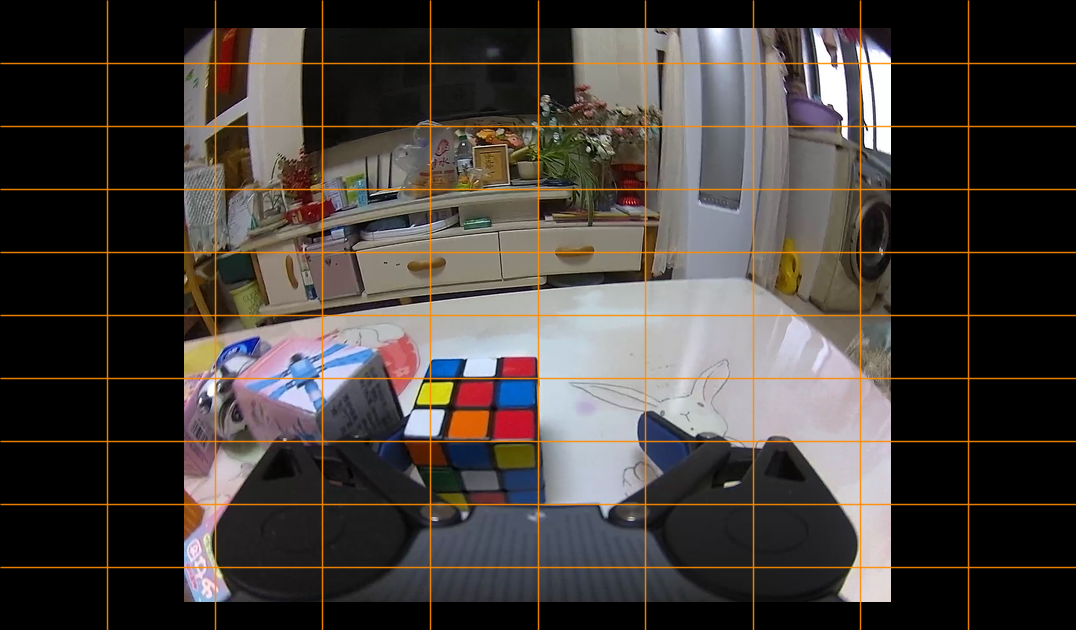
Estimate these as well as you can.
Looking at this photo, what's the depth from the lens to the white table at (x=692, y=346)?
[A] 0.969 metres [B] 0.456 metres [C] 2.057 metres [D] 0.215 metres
[D] 0.215 metres
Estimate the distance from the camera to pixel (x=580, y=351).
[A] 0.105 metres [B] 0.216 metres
[B] 0.216 metres
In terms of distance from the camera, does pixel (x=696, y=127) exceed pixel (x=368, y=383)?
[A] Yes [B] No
[A] Yes
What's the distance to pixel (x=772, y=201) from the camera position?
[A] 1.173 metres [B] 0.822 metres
[B] 0.822 metres
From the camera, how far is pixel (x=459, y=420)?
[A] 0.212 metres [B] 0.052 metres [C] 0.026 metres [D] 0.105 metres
[D] 0.105 metres
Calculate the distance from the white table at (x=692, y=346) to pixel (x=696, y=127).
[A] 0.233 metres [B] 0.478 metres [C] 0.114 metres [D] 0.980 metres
[D] 0.980 metres
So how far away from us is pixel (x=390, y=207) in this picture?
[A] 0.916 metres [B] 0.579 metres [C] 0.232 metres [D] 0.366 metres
[A] 0.916 metres
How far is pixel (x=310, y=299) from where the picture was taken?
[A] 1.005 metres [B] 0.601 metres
[A] 1.005 metres
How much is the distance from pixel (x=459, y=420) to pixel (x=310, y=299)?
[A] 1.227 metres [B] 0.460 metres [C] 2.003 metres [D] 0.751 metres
[A] 1.227 metres
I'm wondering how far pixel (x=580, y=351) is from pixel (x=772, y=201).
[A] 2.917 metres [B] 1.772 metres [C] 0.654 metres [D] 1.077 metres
[D] 1.077 metres
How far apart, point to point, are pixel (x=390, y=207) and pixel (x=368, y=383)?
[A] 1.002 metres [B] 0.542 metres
[A] 1.002 metres
